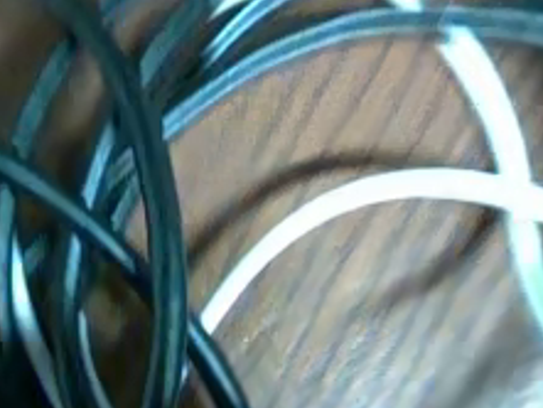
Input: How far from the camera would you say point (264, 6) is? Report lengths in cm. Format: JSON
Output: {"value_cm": 12.8}
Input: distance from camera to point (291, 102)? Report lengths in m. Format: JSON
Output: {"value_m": 0.130}
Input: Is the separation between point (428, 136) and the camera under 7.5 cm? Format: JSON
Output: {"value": false}
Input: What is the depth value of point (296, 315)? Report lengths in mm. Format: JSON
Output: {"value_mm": 123}
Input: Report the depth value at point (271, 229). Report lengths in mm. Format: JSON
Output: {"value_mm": 125}
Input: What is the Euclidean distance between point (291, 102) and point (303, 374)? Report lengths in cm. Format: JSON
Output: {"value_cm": 4.2}
